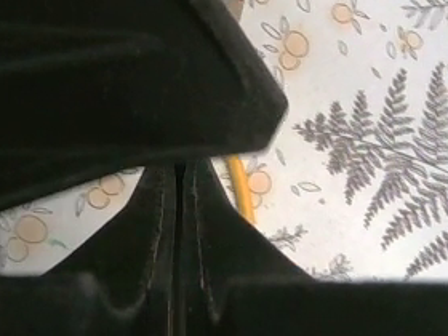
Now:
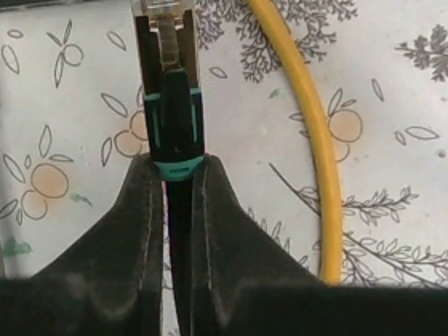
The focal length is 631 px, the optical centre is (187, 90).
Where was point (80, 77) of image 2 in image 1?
hidden
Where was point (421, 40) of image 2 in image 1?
[309, 122]
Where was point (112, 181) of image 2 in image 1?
[84, 228]
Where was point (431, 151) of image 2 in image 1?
[315, 199]
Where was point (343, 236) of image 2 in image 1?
hidden
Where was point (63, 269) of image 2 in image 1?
on the gripper
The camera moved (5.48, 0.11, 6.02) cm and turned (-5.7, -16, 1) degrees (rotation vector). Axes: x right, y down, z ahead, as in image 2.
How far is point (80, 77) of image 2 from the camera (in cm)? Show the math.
Same point in image 1: hidden, so can't triangulate
Depth ≈ 19.8 cm
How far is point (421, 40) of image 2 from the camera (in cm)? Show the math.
Same point in image 1: (309, 122)
Lens distortion: small
Without the rotation = (309, 122) rotated by (5.7, 16, -1) degrees = (508, 55)
Parallax in x = 508 − 421 = 87 px
Pixels from centre = 508 − 187 = 321 px
Depth = (focal length × move right − pixels from centre × move ahead) ÷ parallax = (631 × 5.48 − 321 × 6.02) ÷ 87 = (3457.88 − 1932.42) ÷ 87 = 1525.46 ÷ 87 = 17.5 cm
